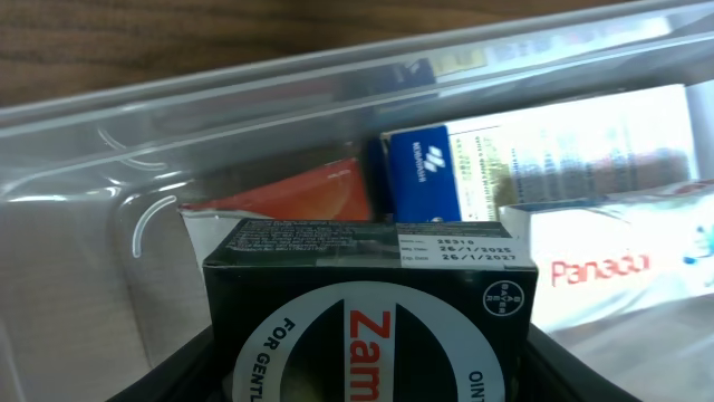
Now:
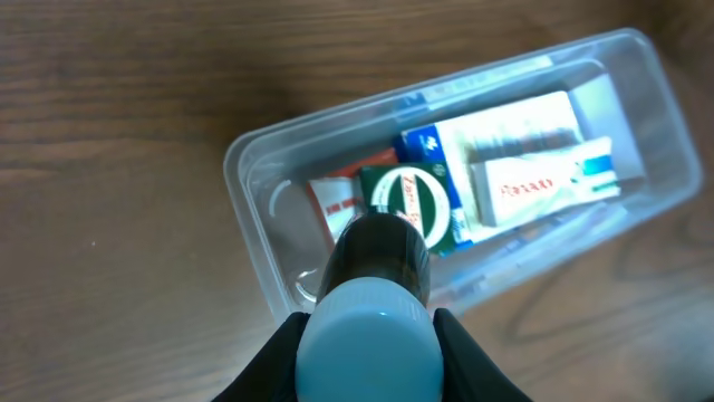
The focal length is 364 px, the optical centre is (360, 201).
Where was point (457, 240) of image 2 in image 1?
hidden
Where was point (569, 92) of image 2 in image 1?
[690, 87]
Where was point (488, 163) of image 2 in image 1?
[535, 216]
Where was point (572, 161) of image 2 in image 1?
[693, 224]
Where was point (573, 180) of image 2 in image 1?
[689, 260]
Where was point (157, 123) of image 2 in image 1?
out of view
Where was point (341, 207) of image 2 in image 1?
hidden
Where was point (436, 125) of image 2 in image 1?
[448, 127]
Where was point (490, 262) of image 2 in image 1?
hidden
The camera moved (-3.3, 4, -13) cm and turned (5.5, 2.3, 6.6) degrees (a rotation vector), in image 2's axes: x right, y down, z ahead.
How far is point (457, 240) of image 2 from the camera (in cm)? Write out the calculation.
Match in image 1: hidden, so can't triangulate
Depth ≈ 28.7 cm
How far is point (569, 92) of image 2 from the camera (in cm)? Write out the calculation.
Match in image 1: (690, 87)
Lens distortion: small
Corrected for the turn = (690, 87) rotated by (-5.5, -2.3, -6.6) degrees = (643, 94)
Disparity in x = 643 - 569 = 74 px
Pixels from centre = 643 - 360 = 283 px
Depth = (focal length × move right - pixels from centre × move ahead) / disparity = (364 × (-3.3) - 283 × (-13)) / 74 = (-1201.2 - (-3679)) / 74 = 2477.8 / 74 = 33.5 cm
